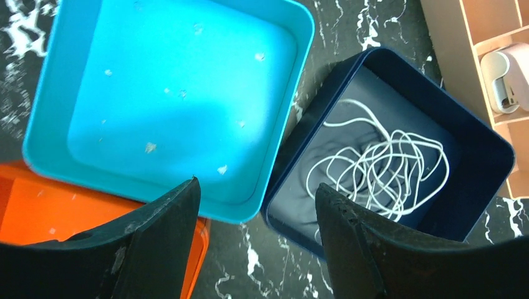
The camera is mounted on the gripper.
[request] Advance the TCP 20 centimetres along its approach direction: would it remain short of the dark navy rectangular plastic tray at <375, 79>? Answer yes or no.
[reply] no
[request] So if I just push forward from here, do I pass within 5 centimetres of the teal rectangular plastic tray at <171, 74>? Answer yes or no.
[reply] no
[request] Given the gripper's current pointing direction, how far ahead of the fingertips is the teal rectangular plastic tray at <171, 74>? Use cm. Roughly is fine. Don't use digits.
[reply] fourteen centimetres
